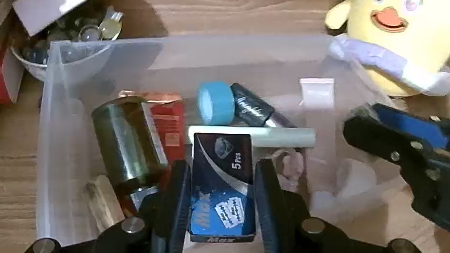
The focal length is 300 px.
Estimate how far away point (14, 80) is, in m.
0.224
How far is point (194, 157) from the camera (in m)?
0.129
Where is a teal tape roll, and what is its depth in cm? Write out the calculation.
Position in the image: (214, 96)
Edge pixels: (197, 103), (234, 103)
Apparent size = 234 - 197 = 37 px
True size: about 3.0 cm
Distance from the camera = focal length * true size / apparent size = 300 * 3.0 / 37 = 24.3 cm
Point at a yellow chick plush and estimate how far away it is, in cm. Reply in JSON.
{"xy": [404, 15], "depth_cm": 28.1}
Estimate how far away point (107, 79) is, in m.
0.228
